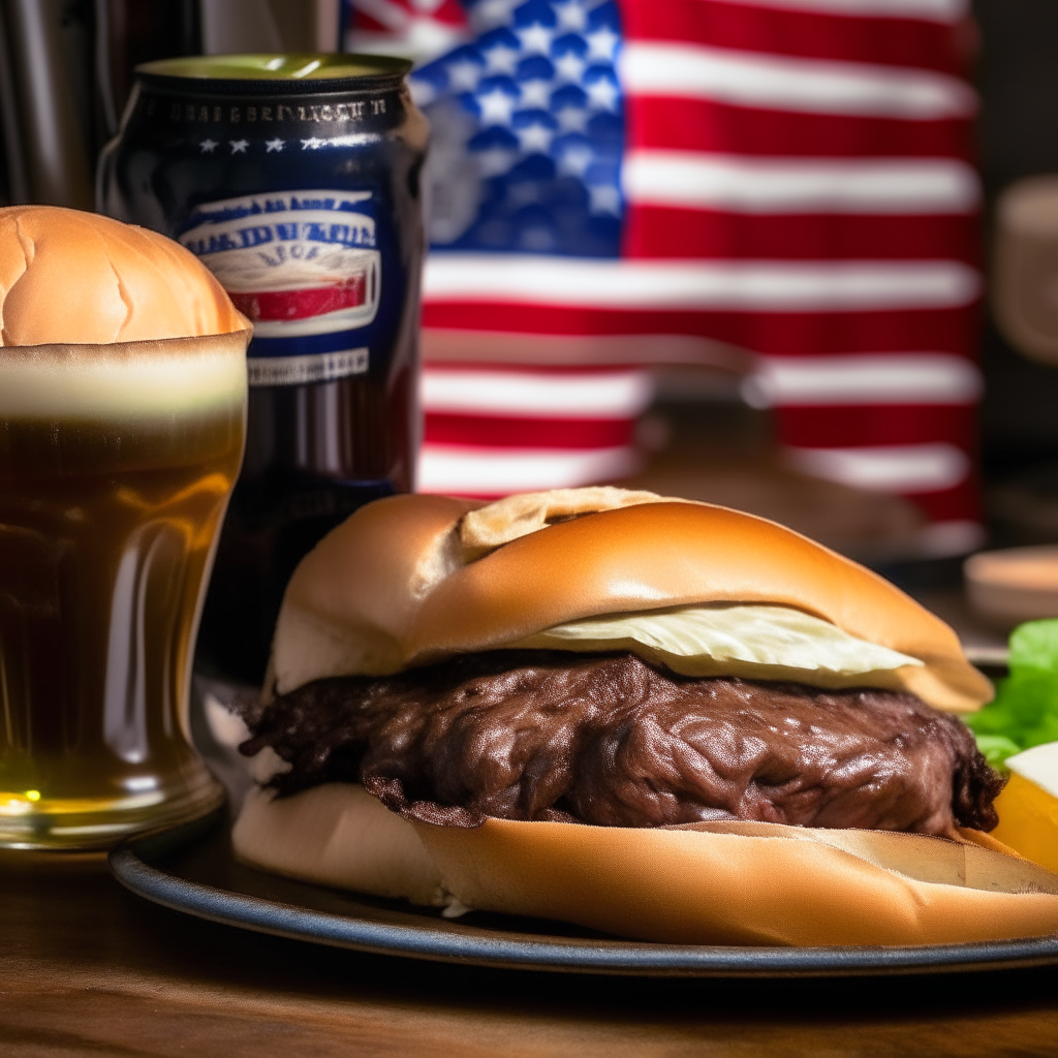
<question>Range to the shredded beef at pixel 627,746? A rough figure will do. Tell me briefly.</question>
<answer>Around 437 millimetres.</answer>
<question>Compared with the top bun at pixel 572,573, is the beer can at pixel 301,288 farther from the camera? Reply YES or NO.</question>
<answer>YES</answer>
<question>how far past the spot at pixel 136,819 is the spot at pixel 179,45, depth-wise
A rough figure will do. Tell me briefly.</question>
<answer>Looks like 168 millimetres.</answer>
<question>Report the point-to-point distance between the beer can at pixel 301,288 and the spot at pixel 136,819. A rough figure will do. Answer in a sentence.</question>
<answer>The distance is about 111 millimetres.</answer>
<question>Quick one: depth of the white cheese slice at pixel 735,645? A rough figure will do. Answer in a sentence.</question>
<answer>The white cheese slice at pixel 735,645 sits about 457 millimetres away.</answer>
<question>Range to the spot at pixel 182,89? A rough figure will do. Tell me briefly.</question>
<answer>Close to 523 millimetres.</answer>
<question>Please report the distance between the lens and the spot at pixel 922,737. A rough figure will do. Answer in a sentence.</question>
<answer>The depth is 465 millimetres.</answer>
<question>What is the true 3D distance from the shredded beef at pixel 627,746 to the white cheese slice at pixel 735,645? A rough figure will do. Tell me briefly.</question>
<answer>About 32 millimetres, straight-line.</answer>
